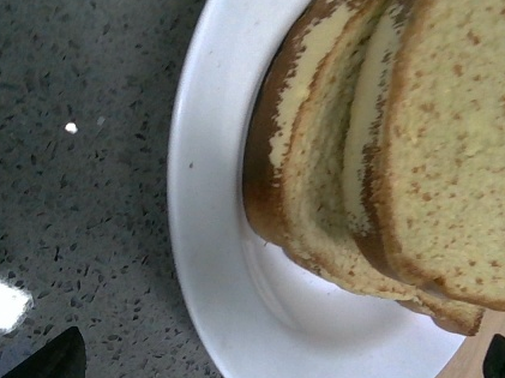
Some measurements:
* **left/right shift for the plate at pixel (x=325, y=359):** 0.023 meters right
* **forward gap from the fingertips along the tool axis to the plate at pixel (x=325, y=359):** 0.059 meters
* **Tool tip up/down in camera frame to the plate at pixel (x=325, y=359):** Down
